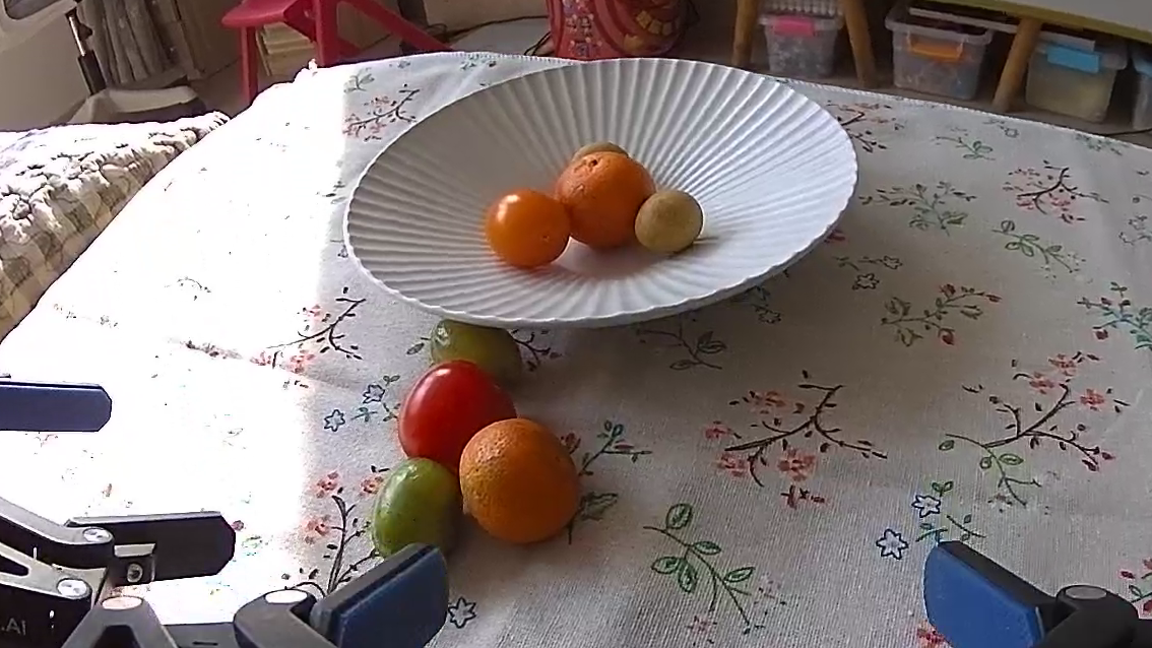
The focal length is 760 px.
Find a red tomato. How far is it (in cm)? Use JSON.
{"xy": [451, 400], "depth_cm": 22.6}
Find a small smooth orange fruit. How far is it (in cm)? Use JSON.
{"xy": [519, 478], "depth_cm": 20.4}
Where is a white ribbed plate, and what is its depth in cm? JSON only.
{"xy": [768, 167], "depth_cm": 32.0}
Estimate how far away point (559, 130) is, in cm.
36.0
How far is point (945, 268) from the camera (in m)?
0.304
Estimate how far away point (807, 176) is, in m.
0.299
